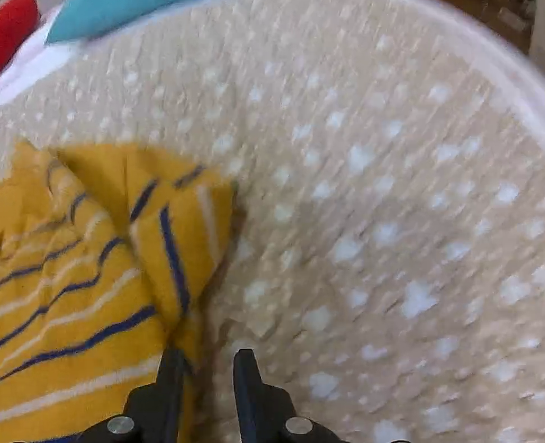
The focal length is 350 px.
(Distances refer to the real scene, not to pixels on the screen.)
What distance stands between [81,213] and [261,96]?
17.4 cm

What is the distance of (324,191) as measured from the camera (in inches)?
8.38

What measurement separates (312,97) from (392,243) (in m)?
0.141

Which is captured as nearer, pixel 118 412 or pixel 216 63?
pixel 118 412

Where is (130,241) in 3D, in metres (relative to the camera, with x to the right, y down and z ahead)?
(-0.074, 0.010, 0.171)

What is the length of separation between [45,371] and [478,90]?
0.360m

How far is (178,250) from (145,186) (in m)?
0.055

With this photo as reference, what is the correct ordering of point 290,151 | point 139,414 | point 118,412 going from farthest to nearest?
point 290,151 > point 118,412 > point 139,414

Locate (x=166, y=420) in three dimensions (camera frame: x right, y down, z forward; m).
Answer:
(-0.025, 0.049, 0.073)

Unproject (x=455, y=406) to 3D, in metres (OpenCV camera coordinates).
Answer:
(0.091, 0.081, 0.131)

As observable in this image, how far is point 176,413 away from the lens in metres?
0.077

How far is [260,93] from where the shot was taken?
0.283m

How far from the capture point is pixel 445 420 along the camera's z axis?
0.128m

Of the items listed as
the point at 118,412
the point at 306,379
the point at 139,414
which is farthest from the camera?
the point at 306,379

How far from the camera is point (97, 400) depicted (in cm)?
12.2

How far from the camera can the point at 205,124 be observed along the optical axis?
271 millimetres

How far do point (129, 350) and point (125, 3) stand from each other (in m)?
0.598

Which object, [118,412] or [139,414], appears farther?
[118,412]

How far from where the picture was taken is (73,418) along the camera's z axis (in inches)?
4.62

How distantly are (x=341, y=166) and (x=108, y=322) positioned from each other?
0.166 metres

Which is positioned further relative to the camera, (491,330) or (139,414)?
(491,330)

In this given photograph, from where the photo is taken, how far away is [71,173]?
0.205m

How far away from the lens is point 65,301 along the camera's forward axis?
16.2 cm
